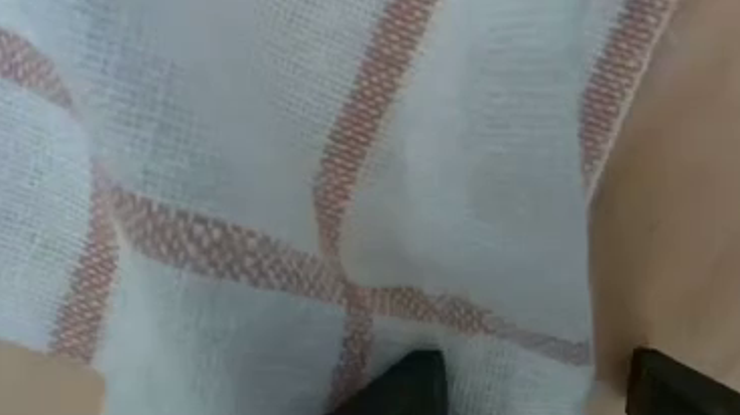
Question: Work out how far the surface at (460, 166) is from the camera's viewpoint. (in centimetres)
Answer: Somewhere near 9.3 centimetres.

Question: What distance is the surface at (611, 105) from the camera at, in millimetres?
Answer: Depth: 92 millimetres.

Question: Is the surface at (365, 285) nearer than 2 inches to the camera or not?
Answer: No

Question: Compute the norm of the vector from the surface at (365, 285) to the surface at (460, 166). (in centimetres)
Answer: Best guess: 2.4 centimetres.

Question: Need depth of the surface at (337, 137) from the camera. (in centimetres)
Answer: It's about 9.6 centimetres away.

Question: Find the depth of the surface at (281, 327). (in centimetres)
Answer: 10.1 centimetres from the camera.

